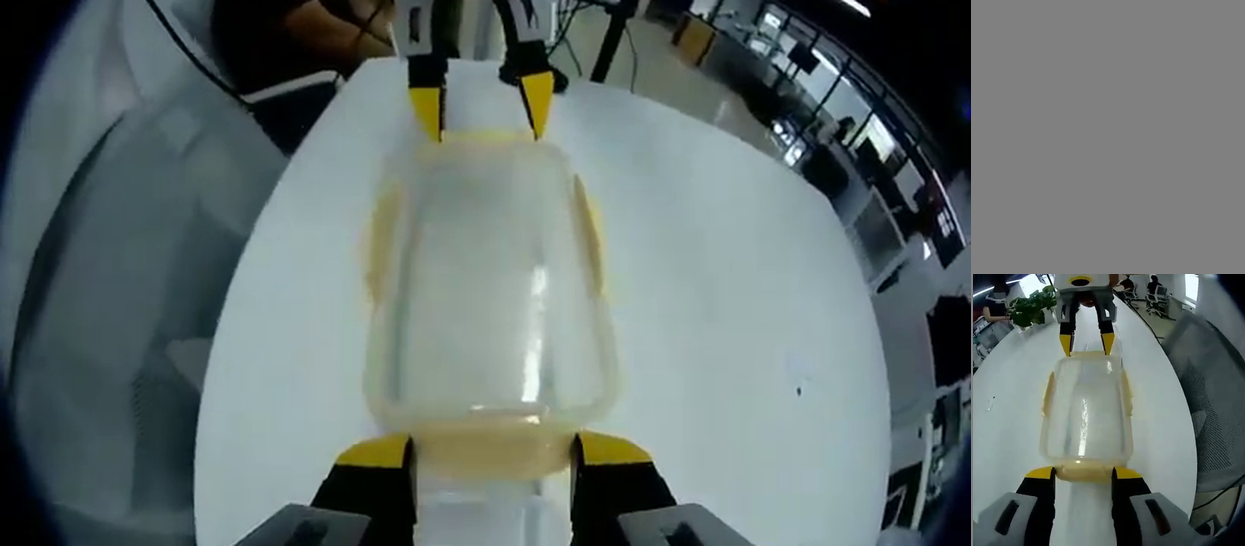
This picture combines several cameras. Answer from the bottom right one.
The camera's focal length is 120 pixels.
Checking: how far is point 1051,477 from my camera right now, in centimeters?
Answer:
8.0 cm.
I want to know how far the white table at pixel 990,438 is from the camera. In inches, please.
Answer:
8.3 in.
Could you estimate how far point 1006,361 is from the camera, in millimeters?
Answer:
403 mm.
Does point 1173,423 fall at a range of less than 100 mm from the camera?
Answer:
No.
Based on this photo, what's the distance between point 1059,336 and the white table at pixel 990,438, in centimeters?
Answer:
33.7 cm.
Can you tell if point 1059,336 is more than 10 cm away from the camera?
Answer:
Yes.
